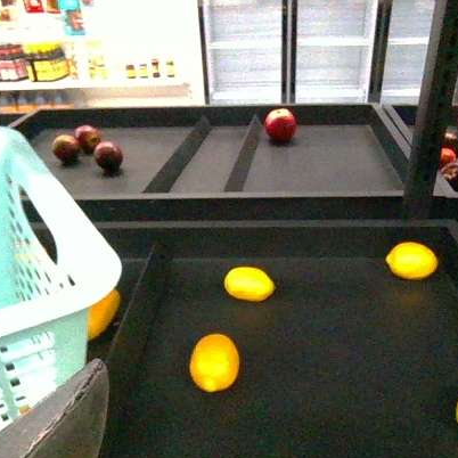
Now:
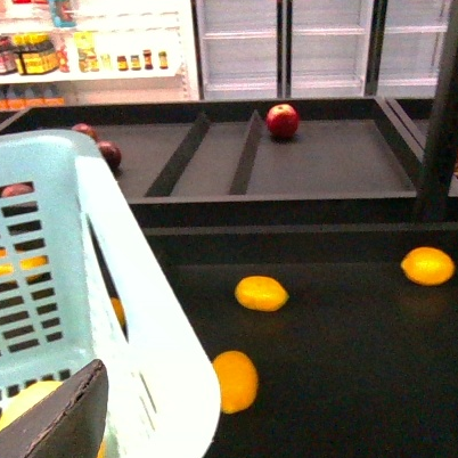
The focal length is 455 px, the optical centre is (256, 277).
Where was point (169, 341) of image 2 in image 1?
moved
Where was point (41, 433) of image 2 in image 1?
on the gripper
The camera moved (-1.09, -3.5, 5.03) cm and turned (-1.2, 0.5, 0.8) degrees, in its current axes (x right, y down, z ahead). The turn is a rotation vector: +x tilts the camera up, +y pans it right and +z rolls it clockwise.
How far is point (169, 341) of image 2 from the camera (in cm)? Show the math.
In image 1: it moved, so can't triangulate
Depth by eye ≈ 17.6 cm
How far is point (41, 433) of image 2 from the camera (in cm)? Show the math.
In image 1: it moves with the camera, so can't triangulate
Depth by eye ≈ 7.5 cm
